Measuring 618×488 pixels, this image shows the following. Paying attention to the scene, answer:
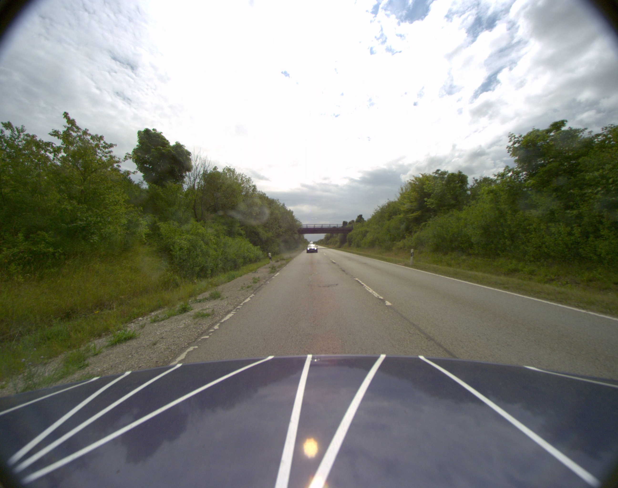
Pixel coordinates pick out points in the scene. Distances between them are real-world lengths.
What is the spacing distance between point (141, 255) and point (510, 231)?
692 inches

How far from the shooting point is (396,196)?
38.0 metres

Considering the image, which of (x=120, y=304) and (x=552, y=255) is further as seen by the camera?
(x=552, y=255)

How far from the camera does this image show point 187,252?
9985 mm

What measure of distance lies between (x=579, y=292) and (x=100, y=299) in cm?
1445

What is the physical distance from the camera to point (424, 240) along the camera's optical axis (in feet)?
66.6

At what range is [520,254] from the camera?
10942mm

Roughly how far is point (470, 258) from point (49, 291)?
733 inches

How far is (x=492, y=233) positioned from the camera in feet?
39.9

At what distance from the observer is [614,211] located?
7739 mm

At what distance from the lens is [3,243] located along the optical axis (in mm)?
5347

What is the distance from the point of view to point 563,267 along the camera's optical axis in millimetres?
8700

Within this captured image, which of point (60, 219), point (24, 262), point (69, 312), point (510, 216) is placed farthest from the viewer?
point (510, 216)

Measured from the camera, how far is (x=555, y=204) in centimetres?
1009

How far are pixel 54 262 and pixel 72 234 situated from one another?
2.90 feet

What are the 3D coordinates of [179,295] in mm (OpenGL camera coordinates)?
(-4726, -1757, -7842)

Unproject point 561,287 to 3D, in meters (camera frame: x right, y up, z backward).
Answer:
(8.92, -1.44, -7.70)

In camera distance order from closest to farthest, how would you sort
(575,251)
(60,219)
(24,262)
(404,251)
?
(24,262), (60,219), (575,251), (404,251)

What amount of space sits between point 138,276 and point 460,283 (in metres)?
12.1

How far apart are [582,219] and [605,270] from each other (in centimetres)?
207

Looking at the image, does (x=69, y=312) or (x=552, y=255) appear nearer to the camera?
(x=69, y=312)

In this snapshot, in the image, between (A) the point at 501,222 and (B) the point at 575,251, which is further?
(A) the point at 501,222

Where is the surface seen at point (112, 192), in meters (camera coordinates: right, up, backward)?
(-7.49, 2.05, -8.23)
